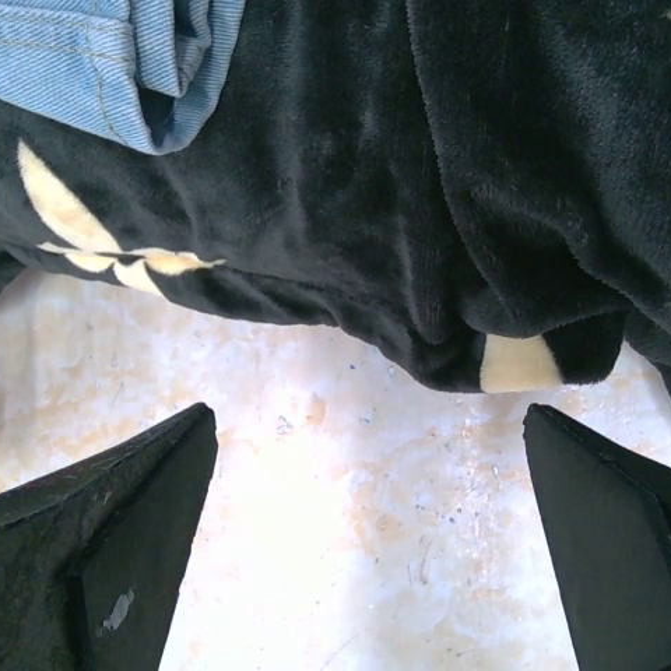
aligned with the light blue cloth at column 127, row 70 within 0.037 metres?
No
